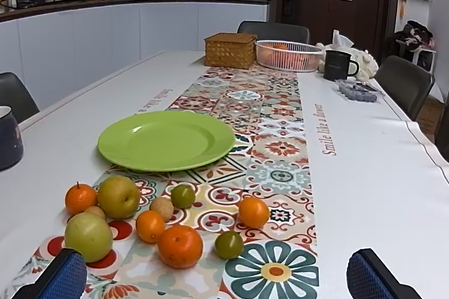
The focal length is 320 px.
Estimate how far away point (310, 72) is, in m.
1.082
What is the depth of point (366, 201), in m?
0.399
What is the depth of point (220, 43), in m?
1.036
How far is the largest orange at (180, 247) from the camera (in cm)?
29.9
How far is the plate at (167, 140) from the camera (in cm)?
51.6
